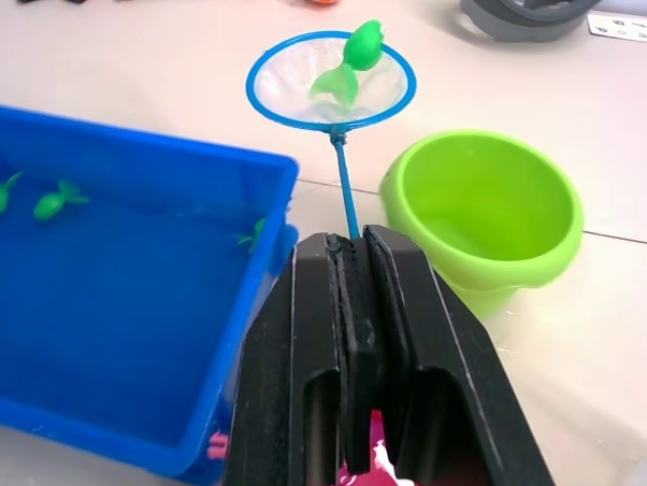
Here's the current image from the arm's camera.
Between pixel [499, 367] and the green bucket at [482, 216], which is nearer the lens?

pixel [499, 367]

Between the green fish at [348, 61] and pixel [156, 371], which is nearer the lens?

green fish at [348, 61]

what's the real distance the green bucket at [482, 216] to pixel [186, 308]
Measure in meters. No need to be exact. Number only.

0.22

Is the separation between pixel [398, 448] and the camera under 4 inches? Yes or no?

Yes

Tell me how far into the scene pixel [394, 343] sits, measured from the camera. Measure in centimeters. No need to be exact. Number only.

6

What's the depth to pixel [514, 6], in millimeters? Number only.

458

